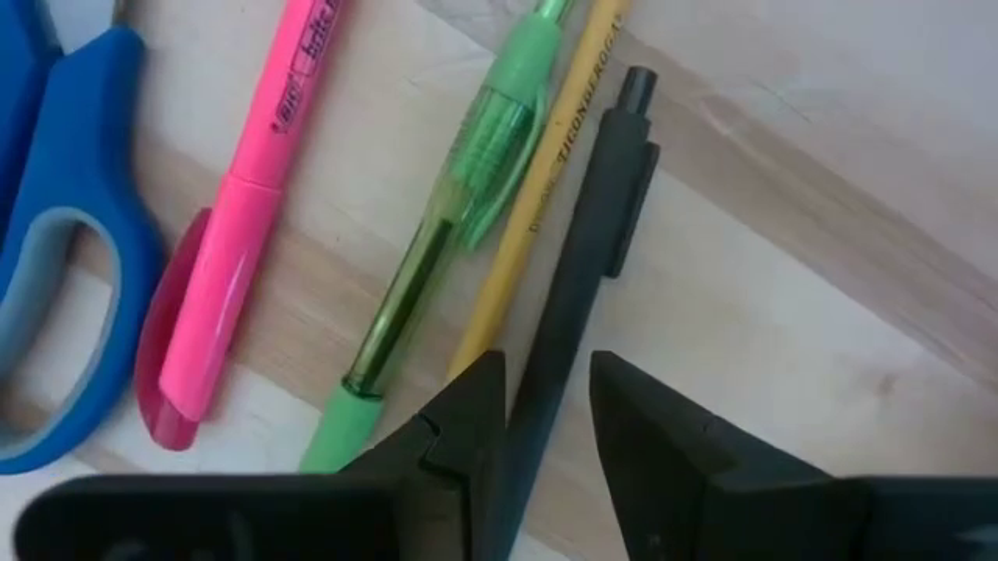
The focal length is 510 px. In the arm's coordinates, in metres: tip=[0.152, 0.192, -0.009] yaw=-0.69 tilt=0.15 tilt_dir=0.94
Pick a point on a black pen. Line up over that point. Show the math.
Black pen: at (565, 296)
Going straight down, the gripper lands at: (548, 360)
Offset right in the image ≈ 0.003 m
Offset up in the image ≈ 0.015 m
Image right, in the arm's axes = (cos(yaw), sin(yaw)) = (cos(-0.69), sin(-0.69)) = (0.771, -0.637)
Image up, in the arm's axes = (-sin(yaw), cos(yaw)) = (0.637, 0.771)
Move = offset right × image right + offset up × image up = 0.003 × (0.771, -0.637) + 0.015 × (0.637, 0.771) = (0.012, 0.010) m
New position = tip + move = (0.152, 0.192) + (0.012, 0.010) = (0.164, 0.202) m
Distance to move = √(0.012² + 0.010²) = 0.016 m
Lined up before the move (within 0.02 m)? 0.016 < 0.02, so yes
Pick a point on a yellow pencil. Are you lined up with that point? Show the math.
Yellow pencil: at (537, 186)
Going straight down, the gripper lands at: (548, 360)
Offset right in the image ≈ -0.003 m
Offset up in the image ≈ 0.039 m
Image right, in the arm's axes = (cos(yaw), sin(yaw)) = (cos(-0.69), sin(-0.69)) = (0.771, -0.637)
Image up, in the arm's axes = (-sin(yaw), cos(yaw)) = (0.637, 0.771)
Move = offset right × image right + offset up × image up = -0.003 × (0.771, -0.637) + 0.039 × (0.637, 0.771) = (0.023, 0.032) m
New position = tip + move = (0.152, 0.192) + (0.023, 0.032) = (0.175, 0.224) m
Distance to move = √(0.023² + 0.032²) = 0.039 m
Lined up (within 0.02 m)? 0.039 ≥ 0.02, so no
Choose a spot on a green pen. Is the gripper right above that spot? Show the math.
Green pen: at (452, 203)
Going straight down, the gripper lands at: (548, 360)
Offset right in the image ≈ -0.021 m
Offset up in the image ≈ 0.035 m
Image right, in the arm's axes = (cos(yaw), sin(yaw)) = (cos(-0.69), sin(-0.69)) = (0.771, -0.637)
Image up, in the arm's axes = (-sin(yaw), cos(yaw)) = (0.637, 0.771)
Move = offset right × image right + offset up × image up = -0.021 × (0.771, -0.637) + 0.035 × (0.637, 0.771) = (0.006, 0.040) m
New position = tip + move = (0.152, 0.192) + (0.006, 0.040) = (0.158, 0.232) m
Distance to move = √(0.006² + 0.040²) = 0.040 m
Lined up (within 0.02 m)? 0.040 ≥ 0.02, so no
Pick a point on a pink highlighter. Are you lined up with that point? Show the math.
Pink highlighter: at (234, 234)
Going straight down, the gripper lands at: (548, 360)
Offset right in the image ≈ -0.067 m
Offset up in the image ≈ 0.029 m
Image right, in the arm's axes = (cos(yaw), sin(yaw)) = (cos(-0.69), sin(-0.69)) = (0.771, -0.637)
Image up, in the arm's axes = (-sin(yaw), cos(yaw)) = (0.637, 0.771)
Move = offset right × image right + offset up × image up = -0.067 × (0.771, -0.637) + 0.029 × (0.637, 0.771) = (-0.033, 0.065) m
New position = tip + move = (0.152, 0.192) + (-0.033, 0.065) = (0.119, 0.257) m
Distance to move = √((-0.033)² + 0.065²) = 0.073 m
Lined up (within 0.02 m)? 0.073 ≥ 0.02, so no
